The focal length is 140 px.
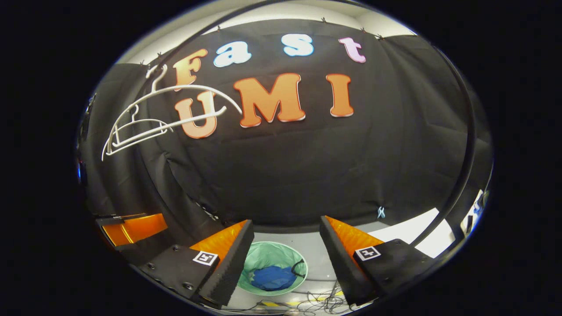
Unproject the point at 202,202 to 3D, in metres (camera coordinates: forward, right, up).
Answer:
(0.936, -0.631, -0.373)

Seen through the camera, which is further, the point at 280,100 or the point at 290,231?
the point at 290,231

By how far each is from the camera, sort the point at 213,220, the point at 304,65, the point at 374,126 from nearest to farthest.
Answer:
the point at 304,65 → the point at 374,126 → the point at 213,220

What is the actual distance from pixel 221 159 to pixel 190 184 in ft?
1.216

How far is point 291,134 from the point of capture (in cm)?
80.7

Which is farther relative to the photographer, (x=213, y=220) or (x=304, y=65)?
(x=213, y=220)

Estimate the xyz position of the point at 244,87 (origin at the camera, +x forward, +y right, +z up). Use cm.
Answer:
(65.5, -20.9, 46.1)

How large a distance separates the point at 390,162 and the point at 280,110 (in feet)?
3.184

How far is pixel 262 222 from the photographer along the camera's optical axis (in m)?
1.096

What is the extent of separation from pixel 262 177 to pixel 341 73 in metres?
0.920

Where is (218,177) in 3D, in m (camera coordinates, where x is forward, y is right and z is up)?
(0.872, -0.429, -0.128)

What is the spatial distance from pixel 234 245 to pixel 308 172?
856mm

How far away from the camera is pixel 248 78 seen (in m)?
0.639

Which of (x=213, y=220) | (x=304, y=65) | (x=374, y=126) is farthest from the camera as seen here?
(x=213, y=220)

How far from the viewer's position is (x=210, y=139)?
29.43 inches

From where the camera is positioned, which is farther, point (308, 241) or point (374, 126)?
point (308, 241)

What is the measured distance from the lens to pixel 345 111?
2.512 feet

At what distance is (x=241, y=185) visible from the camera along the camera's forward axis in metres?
0.907

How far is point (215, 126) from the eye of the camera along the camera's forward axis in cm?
71.9

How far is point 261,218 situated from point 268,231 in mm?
229

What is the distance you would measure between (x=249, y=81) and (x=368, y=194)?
1298mm

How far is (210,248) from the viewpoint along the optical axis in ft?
0.251

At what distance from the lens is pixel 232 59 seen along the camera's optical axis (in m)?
0.570
